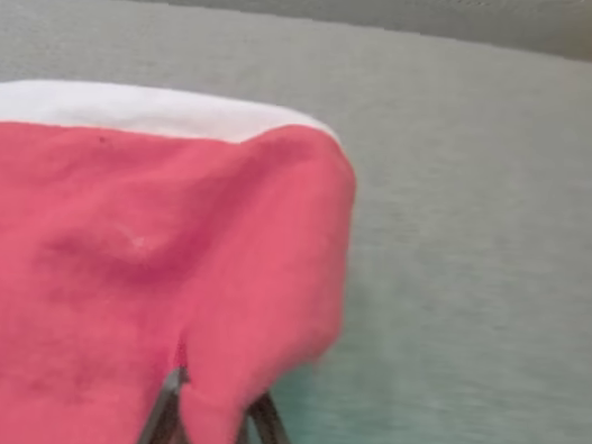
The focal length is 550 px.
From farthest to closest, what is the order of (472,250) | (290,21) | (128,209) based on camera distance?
(290,21), (472,250), (128,209)

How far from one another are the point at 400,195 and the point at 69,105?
0.373 ft

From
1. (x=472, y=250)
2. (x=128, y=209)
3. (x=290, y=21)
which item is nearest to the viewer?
(x=128, y=209)

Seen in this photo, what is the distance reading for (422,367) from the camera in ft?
0.515

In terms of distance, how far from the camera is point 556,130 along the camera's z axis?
0.845 feet

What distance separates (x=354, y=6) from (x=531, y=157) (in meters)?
0.263

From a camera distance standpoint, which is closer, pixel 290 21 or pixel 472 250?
pixel 472 250

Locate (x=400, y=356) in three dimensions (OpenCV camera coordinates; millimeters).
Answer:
(29, 38, 158)

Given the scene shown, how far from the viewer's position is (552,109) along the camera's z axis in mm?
270

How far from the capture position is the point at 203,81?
9.36 inches

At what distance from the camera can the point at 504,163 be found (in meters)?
0.233

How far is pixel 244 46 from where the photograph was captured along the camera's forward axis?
10.49 inches

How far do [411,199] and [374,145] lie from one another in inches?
1.19

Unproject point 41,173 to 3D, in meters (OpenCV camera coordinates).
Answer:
(-0.069, -0.014, 0.147)

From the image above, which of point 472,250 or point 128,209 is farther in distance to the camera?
point 472,250

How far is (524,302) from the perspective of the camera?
182 millimetres

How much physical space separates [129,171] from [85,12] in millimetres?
156

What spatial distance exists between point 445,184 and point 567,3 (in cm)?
34.3

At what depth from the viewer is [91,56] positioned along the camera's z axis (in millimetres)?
240

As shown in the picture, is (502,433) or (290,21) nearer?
(502,433)

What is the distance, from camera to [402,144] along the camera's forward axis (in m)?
0.231

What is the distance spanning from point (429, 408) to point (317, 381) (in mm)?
30

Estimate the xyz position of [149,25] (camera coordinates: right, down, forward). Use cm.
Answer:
(-6.7, -8.9, 26.9)
